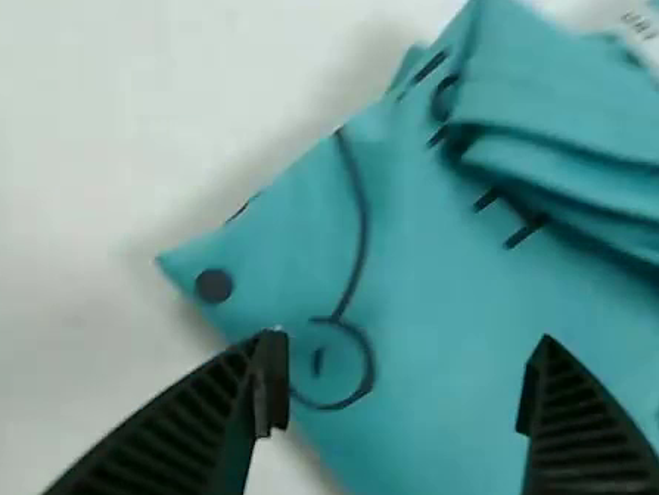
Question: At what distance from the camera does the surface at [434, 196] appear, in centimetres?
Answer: 20.2

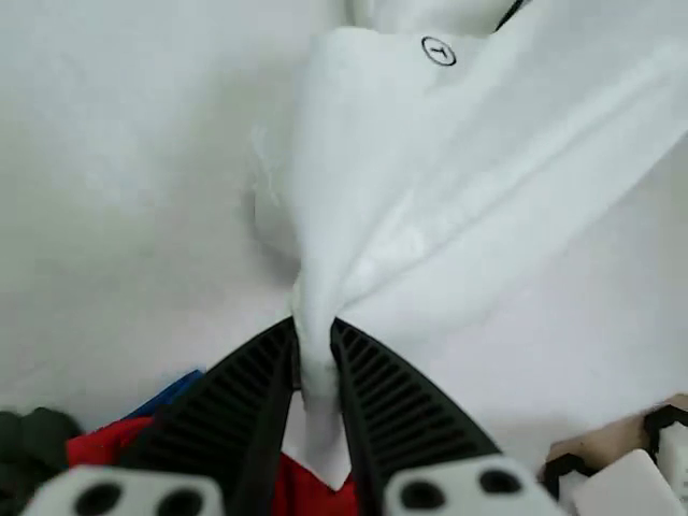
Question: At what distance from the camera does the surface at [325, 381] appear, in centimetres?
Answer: 12.6

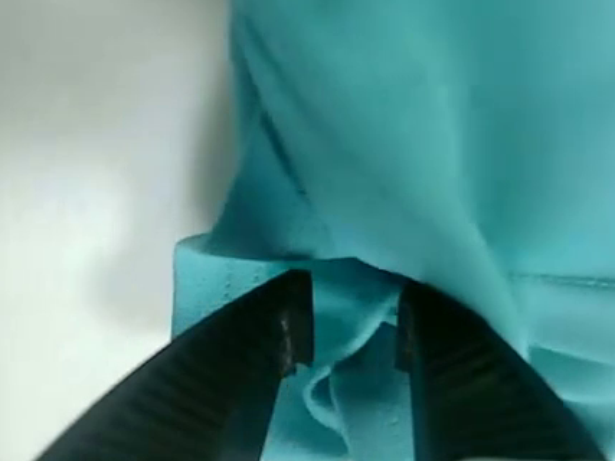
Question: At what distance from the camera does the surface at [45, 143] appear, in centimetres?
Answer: 15.5

